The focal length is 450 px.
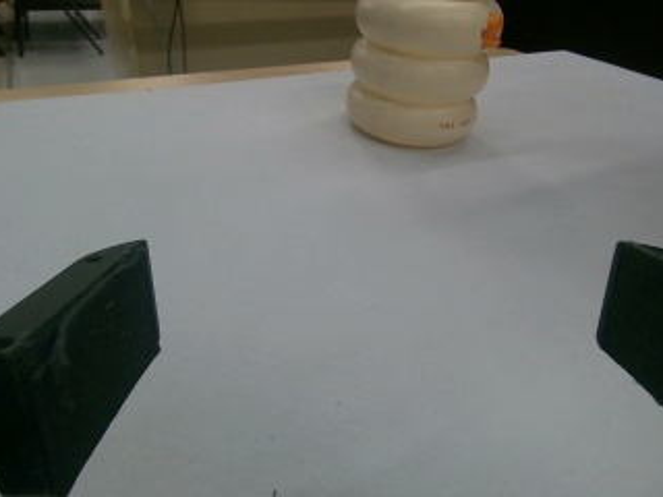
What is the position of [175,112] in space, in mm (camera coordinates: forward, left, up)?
(359, 125, 109)

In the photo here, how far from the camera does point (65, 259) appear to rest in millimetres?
208

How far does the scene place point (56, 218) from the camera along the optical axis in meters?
0.233

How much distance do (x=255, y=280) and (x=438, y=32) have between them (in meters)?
0.200

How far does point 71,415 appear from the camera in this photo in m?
0.068

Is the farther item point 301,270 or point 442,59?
point 442,59

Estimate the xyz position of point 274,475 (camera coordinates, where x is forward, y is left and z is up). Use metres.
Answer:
(0.138, 0.018, -0.070)

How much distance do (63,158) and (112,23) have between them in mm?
1609

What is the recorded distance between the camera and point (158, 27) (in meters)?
1.383

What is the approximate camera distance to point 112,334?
78mm

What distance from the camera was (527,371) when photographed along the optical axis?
0.179m

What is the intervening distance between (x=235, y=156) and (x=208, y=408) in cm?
19.4

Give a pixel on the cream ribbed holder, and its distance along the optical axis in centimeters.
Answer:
(421, 79), 30.5 centimeters

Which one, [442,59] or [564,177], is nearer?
[442,59]

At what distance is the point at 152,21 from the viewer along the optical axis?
136.9 centimetres

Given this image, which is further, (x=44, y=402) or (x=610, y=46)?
(x=610, y=46)

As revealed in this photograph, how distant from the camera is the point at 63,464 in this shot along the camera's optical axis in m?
0.065

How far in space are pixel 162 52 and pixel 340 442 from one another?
5.085 feet
